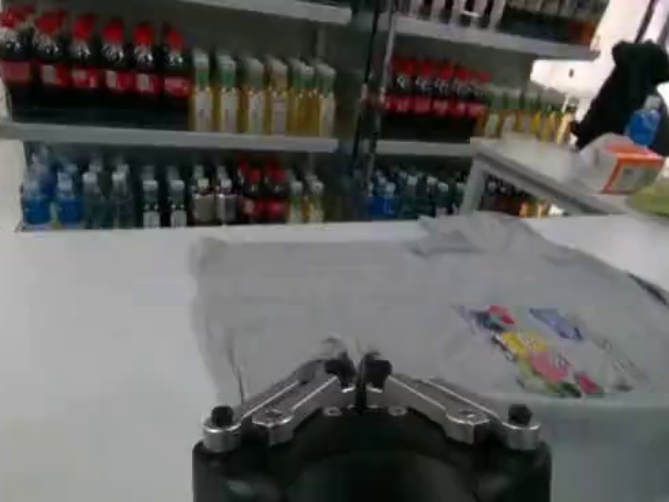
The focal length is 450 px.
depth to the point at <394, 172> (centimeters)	162.8
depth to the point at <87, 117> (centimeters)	113.5
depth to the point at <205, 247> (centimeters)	52.4
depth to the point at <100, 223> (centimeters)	124.0
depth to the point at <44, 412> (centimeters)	29.5
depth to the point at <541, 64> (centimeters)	190.4
